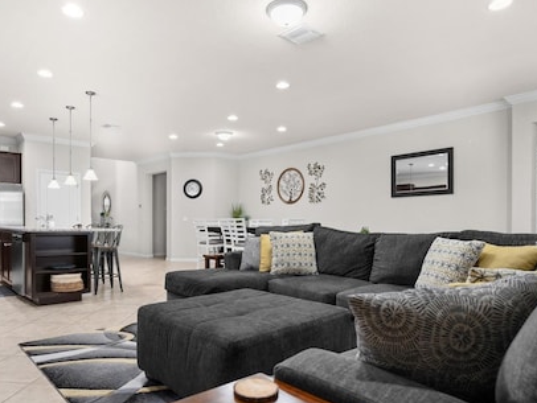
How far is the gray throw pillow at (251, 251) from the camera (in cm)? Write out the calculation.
Edge pixels: (253, 235), (248, 270)
Physical span ≈ 35.2 cm
Apparent span = √((253 − 248)² + (270 − 235)²) = 35 px
Focal length ≈ 400 px
Depth = focal length × physical span / apparent span = 400 × 35.2 / 35 = 402.3 cm
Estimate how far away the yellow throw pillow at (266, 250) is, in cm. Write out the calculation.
Edge pixels: (266, 233), (265, 272)
Physical span ≈ 36.8 cm
Apparent span = √((266 − 265)² + (272 − 233)²) = 39 px
Depth = focal length × physical span / apparent span = 400 × 36.8 / 39 = 377.4 cm
